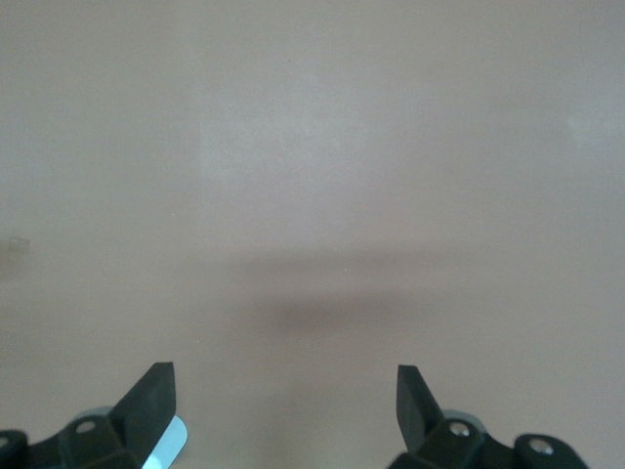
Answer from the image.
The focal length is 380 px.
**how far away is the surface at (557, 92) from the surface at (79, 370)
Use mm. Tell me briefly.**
844 mm

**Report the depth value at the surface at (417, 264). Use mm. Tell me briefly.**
Estimated at 580 mm.

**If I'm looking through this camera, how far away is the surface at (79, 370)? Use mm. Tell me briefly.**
Looks like 594 mm.

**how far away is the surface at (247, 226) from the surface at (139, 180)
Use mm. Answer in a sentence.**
The distance is about 173 mm.

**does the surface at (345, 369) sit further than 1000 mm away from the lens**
no

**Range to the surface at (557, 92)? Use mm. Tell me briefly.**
Approximately 549 mm.

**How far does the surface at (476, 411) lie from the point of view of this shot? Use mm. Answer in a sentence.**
The depth is 616 mm.

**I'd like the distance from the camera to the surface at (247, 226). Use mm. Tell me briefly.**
About 567 mm from the camera.

